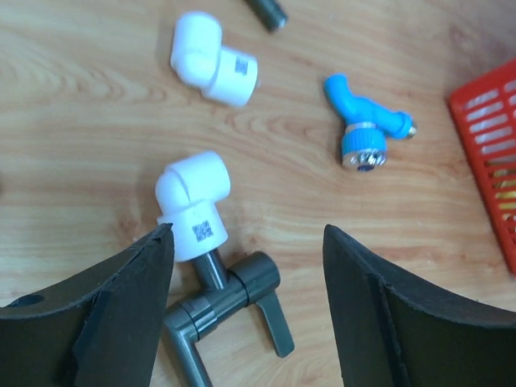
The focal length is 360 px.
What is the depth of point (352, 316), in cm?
10.6
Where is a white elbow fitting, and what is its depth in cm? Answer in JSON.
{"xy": [216, 69], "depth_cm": 24.5}
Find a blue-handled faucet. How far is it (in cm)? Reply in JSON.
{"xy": [374, 123], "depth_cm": 32.1}
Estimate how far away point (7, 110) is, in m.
0.207
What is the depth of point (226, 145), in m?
0.277
